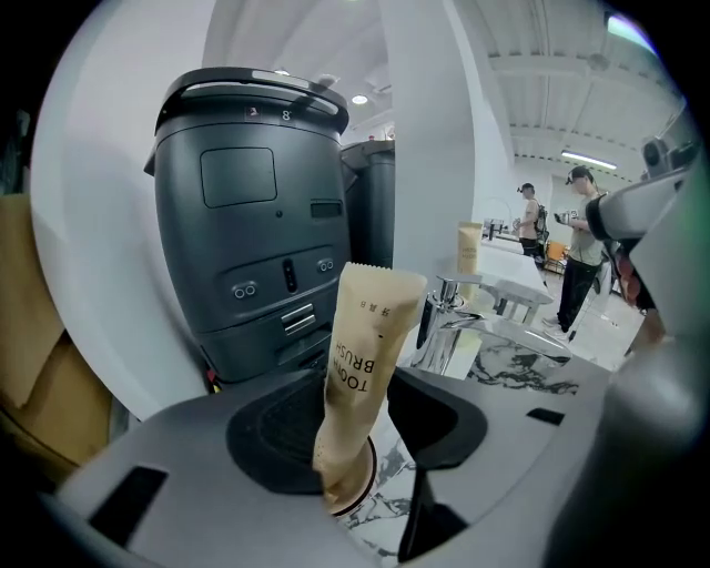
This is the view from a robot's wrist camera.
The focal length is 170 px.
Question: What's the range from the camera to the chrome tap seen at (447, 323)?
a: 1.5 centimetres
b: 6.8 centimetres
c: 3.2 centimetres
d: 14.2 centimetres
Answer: d

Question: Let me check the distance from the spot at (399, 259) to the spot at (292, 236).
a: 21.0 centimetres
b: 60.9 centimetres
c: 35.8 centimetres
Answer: c

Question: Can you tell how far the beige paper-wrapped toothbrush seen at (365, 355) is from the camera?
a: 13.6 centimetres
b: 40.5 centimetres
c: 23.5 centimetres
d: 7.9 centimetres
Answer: d

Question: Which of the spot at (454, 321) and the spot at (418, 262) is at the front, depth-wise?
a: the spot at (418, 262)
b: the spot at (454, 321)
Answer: b

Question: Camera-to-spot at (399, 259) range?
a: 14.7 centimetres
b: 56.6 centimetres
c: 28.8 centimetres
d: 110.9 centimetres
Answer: b

